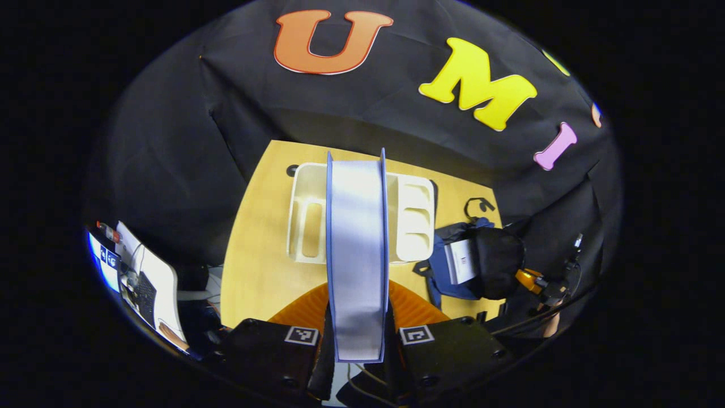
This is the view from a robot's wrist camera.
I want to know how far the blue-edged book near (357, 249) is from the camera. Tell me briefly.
The depth of the blue-edged book near (357, 249) is 10.5 centimeters.
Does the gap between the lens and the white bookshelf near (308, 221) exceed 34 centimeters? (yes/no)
yes
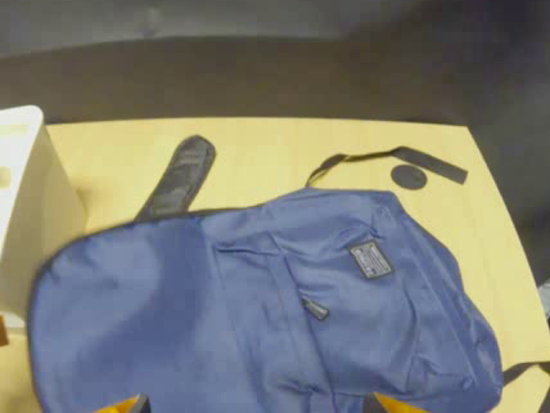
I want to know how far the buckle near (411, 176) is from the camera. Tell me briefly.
The depth of the buckle near (411, 176) is 57.7 centimeters.
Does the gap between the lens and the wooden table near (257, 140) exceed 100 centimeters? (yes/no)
no
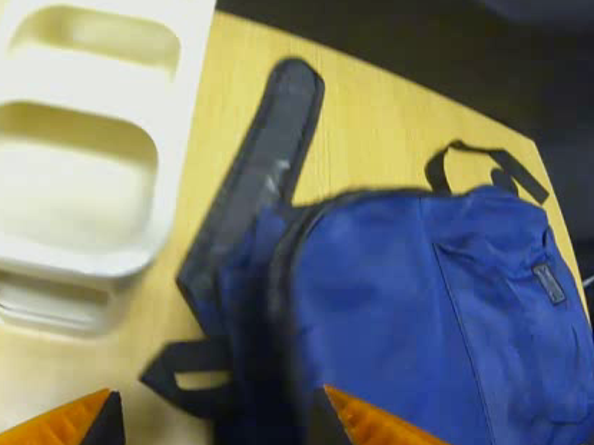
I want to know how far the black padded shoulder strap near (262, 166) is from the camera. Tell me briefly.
The depth of the black padded shoulder strap near (262, 166) is 40.0 centimeters.
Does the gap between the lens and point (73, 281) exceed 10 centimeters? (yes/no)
yes
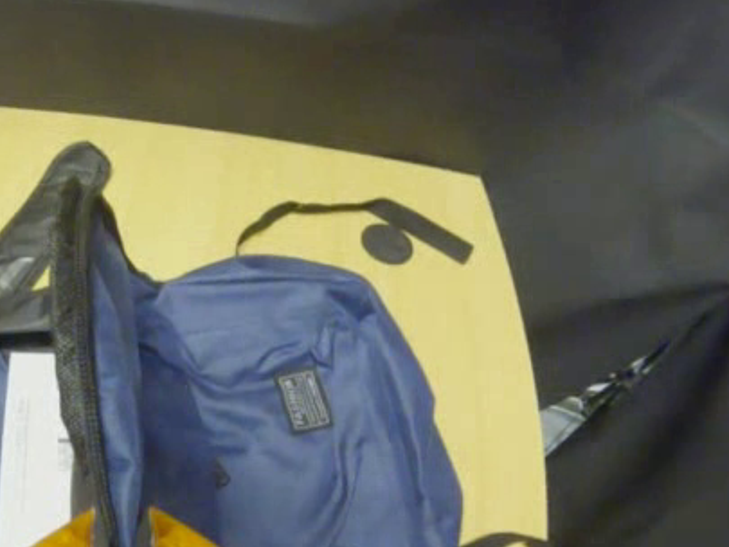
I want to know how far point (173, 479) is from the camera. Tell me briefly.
The depth of point (173, 479) is 32.2 centimeters.
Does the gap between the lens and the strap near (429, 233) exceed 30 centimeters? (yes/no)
yes
